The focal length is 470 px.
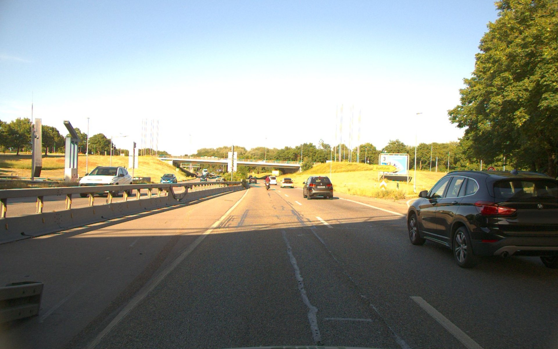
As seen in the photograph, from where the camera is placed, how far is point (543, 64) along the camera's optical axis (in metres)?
21.4

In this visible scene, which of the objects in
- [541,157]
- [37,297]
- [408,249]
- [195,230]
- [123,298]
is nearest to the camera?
[37,297]

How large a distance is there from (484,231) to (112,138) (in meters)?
60.1

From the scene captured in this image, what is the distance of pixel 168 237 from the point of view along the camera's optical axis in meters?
11.1

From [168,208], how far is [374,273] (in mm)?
13345

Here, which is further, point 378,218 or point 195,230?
point 378,218

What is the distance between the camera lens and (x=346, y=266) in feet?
26.3

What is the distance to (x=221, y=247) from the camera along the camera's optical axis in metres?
10.0

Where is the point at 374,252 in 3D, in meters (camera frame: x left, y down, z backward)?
(-1.84, 1.57, -9.54)

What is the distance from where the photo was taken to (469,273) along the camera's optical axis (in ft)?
24.5

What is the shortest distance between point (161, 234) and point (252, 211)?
9.03 m

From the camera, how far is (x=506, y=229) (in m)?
6.63

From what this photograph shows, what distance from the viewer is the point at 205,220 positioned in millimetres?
15827

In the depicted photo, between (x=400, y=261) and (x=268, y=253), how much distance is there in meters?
2.56

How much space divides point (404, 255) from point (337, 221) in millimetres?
6856

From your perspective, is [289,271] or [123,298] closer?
[123,298]

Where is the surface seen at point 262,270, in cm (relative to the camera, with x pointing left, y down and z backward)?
(34, 153, -766)

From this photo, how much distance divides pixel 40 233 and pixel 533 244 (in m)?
9.26

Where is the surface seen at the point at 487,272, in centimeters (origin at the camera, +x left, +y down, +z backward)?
(-311, 147, -714)

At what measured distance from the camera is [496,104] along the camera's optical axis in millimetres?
22847

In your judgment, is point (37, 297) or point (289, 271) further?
point (289, 271)

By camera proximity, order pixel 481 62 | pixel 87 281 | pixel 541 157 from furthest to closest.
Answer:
pixel 541 157
pixel 481 62
pixel 87 281

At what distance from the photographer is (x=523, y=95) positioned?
71.3 feet
